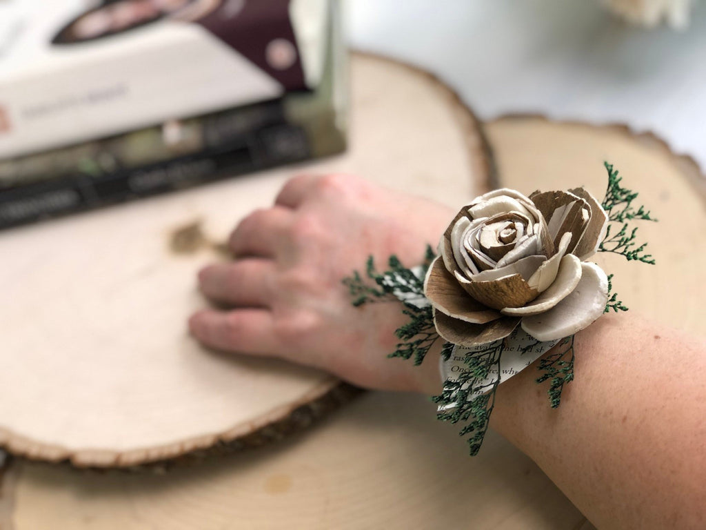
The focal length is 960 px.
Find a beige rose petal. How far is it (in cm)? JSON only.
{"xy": [572, 307], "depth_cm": 27.8}
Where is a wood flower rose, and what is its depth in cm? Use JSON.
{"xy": [519, 267], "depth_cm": 27.3}
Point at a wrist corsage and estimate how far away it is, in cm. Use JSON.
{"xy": [509, 290], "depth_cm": 27.0}
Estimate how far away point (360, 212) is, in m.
0.368
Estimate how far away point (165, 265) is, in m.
0.415
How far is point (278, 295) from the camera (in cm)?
36.9
